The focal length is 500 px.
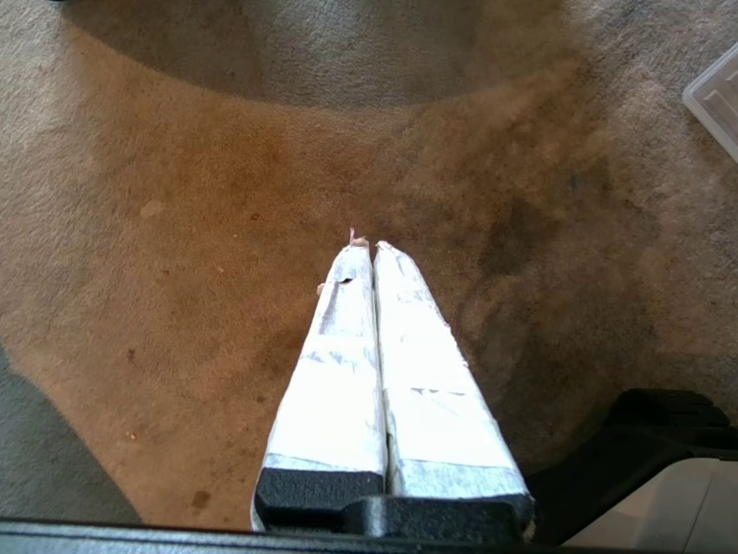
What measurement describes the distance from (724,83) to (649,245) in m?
0.21

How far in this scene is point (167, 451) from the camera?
1.858 feet

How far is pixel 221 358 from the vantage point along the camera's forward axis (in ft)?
1.88

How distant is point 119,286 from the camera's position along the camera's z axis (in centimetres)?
56.6

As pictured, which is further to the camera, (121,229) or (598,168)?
(598,168)

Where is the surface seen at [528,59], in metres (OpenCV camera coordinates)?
(0.185, -0.255, 0.606)

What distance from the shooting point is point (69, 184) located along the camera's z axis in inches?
22.25

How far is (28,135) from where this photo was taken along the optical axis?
1.847 feet

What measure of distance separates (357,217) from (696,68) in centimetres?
43.2

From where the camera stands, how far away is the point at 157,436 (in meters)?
0.57

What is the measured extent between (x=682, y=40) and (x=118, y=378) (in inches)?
30.53

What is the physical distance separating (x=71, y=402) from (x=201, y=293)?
204 millimetres

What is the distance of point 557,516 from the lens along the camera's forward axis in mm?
373

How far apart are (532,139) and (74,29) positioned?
563 millimetres

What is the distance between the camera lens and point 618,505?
0.34 m

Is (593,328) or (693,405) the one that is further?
(593,328)

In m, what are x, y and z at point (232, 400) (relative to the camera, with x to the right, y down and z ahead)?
(-0.162, 0.146, 0.573)

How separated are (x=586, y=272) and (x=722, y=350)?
0.18 meters

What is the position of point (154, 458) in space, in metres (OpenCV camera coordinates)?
(-0.256, 0.216, 0.565)

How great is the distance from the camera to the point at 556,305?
1.977 ft

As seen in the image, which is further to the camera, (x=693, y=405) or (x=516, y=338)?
(x=516, y=338)
